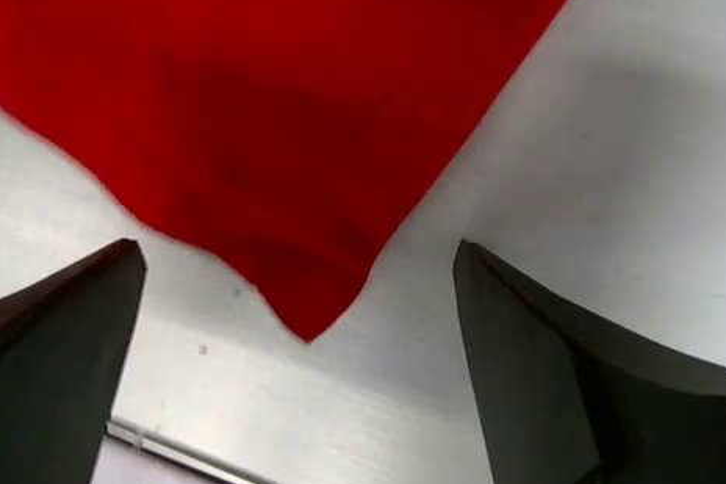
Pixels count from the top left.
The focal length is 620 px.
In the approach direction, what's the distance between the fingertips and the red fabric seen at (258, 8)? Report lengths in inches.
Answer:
The red fabric seen at (258, 8) lies ahead of the gripper tips, along the gripper axis, by 1.0 inches.
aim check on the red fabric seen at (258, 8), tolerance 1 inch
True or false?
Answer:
False.
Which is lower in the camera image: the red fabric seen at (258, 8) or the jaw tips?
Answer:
In the camera image, the jaw tips appear lower than the red fabric seen at (258, 8).
